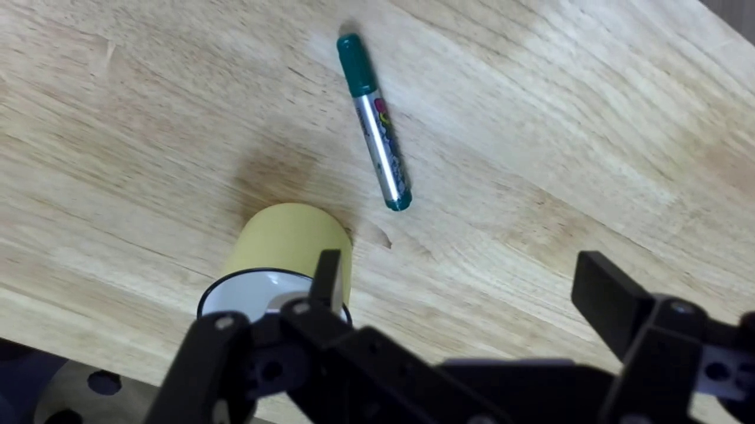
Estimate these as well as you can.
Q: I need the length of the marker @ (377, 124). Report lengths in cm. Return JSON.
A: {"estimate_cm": 11.8}
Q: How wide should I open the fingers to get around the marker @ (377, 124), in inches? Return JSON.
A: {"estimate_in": 0.7}
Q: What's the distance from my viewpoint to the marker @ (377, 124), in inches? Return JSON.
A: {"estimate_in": 10.6}
